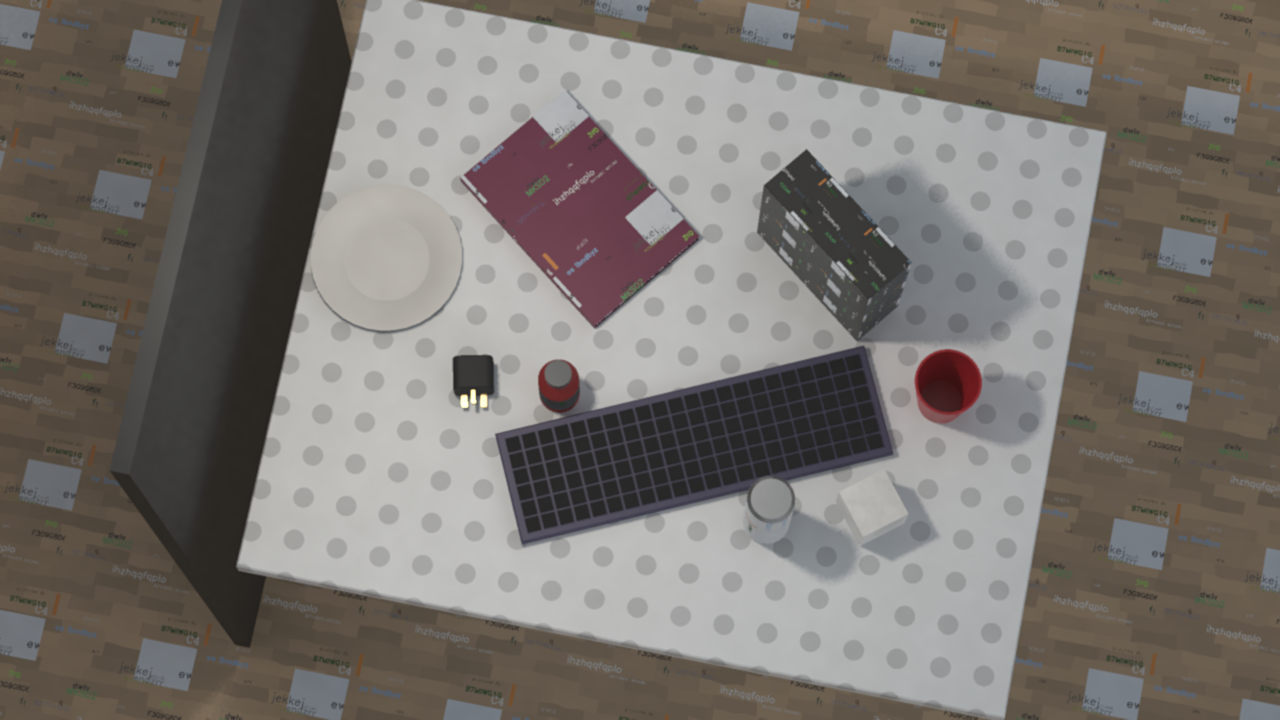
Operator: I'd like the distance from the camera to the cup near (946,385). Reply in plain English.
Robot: It's 3.92 metres away.
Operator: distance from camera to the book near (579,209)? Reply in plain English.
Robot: Depth: 3.95 metres.
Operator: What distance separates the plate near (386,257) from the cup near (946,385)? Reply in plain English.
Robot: The distance is about 0.66 metres.
